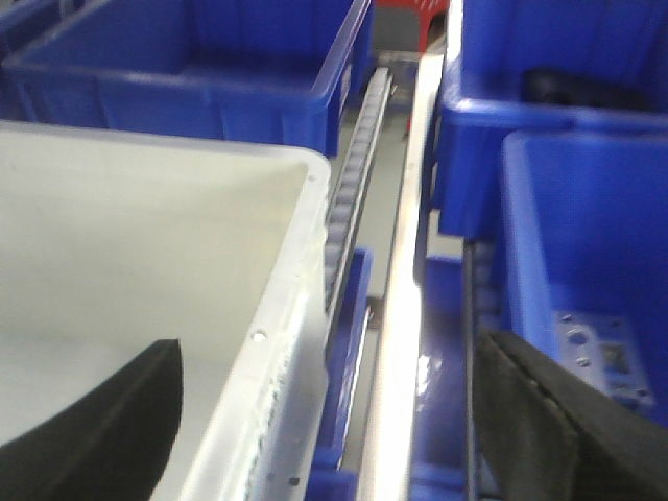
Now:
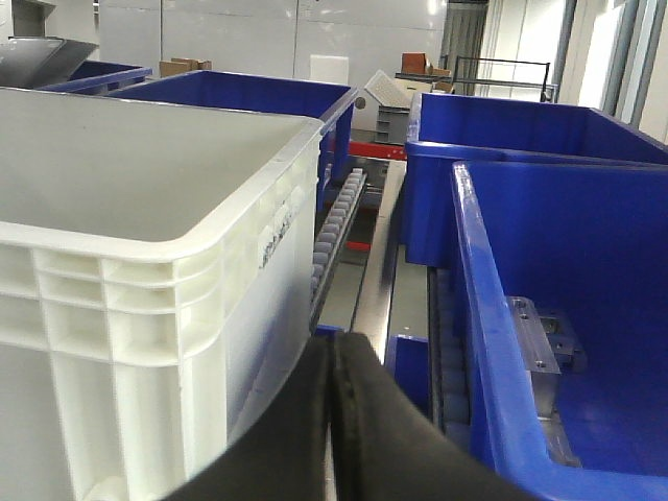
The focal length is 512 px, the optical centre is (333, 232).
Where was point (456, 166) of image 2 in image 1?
[509, 145]
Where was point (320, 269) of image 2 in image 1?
[338, 252]
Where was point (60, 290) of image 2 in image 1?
out of view
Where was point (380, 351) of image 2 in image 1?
[411, 391]
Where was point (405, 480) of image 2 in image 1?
on the gripper
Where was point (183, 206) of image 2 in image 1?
[161, 250]
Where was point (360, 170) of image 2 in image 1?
[384, 72]
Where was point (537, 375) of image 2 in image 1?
hidden
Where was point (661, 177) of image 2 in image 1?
out of view
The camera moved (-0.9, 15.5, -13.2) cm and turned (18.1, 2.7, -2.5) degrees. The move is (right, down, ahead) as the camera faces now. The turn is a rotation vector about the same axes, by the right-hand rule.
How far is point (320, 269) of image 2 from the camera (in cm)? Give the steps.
Match in image 1: (338, 252)
Lens distortion: small
With the camera's turn undone = (338, 252) rotated by (-18.1, -2.7, 2.5) degrees = (309, 421)
Shift in y = 421 - 269 = 152 px
Pixels from centre = 421 - 232 = 189 px
Depth = (focal length * move down - pixels from centre * move ahead) / shift = (512 * 15.5 - 189 * (-13.2)) / 152 = (7936 - (-2494.8)) / 152 = 10430.8 / 152 = 68.6 cm
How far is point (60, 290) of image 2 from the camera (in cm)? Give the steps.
Match in image 1: out of view, so can't triangulate
Depth: about 20.7 cm
